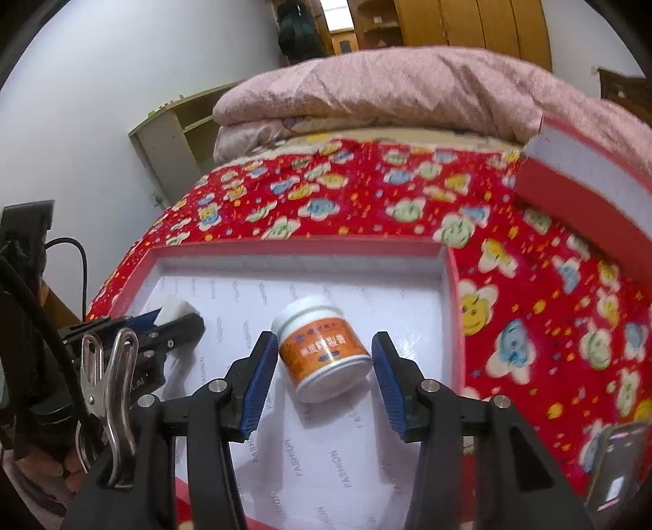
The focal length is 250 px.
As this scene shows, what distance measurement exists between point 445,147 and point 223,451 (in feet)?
1.398

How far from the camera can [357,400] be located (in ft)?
0.401

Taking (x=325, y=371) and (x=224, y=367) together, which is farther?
(x=224, y=367)

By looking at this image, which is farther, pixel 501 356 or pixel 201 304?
pixel 201 304

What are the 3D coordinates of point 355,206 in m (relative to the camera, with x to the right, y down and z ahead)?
(0.029, -0.070, 0.251)

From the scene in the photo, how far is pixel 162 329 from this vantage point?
13.7cm

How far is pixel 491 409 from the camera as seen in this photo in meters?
0.061

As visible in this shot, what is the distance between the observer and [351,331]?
0.123m

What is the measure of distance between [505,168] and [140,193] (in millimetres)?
1587

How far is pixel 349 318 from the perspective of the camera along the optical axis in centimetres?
15.6

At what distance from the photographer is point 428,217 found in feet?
0.694

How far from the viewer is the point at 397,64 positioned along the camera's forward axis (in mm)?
429

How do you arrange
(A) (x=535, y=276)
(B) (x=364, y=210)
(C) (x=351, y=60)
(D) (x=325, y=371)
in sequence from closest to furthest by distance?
(D) (x=325, y=371)
(A) (x=535, y=276)
(B) (x=364, y=210)
(C) (x=351, y=60)

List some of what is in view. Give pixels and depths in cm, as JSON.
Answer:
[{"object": "charger", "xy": [175, 310], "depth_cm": 16.0}, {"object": "orange label", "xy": [321, 347], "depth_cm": 10.9}]

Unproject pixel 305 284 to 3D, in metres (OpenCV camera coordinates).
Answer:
(-0.015, 0.007, 0.180)

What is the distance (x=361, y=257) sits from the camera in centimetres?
16.1

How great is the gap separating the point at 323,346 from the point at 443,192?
22.9 centimetres

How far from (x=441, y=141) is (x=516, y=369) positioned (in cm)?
44.2
